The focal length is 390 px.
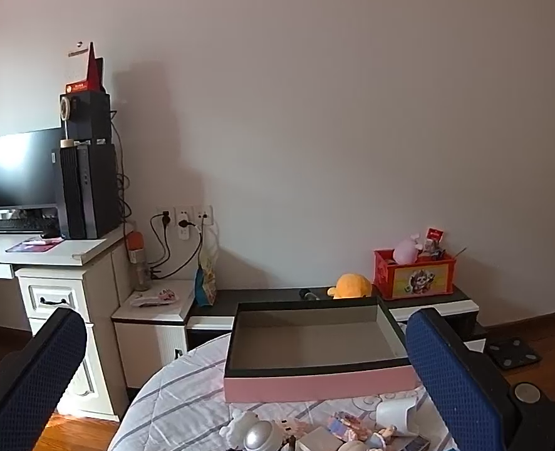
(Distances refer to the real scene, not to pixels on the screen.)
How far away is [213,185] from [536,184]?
1.68 metres

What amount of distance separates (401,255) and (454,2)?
4.188 ft

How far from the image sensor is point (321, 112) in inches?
64.48

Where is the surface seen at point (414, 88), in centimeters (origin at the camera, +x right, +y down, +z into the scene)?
(64.6, -62.0, 162.5)

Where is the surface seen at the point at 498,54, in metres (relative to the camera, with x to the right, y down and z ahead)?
(1.155, -0.837, 1.597)

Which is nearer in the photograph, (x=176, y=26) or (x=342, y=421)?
(x=342, y=421)

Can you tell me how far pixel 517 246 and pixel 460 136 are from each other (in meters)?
0.69

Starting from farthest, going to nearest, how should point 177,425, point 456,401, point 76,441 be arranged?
point 76,441 > point 177,425 > point 456,401

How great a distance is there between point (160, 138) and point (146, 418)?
138.9cm

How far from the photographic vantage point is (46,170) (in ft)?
4.89

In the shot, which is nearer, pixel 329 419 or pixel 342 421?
pixel 342 421

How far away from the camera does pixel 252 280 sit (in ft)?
5.79

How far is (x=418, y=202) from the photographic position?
172.2cm

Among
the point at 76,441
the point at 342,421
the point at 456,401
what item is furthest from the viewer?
the point at 76,441

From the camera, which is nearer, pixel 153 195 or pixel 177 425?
pixel 177 425

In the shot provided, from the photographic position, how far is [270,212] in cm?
171.2

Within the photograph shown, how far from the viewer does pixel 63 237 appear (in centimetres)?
136.8

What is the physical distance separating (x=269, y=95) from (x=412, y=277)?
3.264ft

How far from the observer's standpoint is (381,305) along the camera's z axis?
0.71 metres

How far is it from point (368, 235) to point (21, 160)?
1648mm

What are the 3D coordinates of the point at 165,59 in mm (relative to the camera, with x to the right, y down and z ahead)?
(-496, -745, 1574)

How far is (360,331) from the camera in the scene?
2.342ft

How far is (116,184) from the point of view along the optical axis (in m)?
1.58
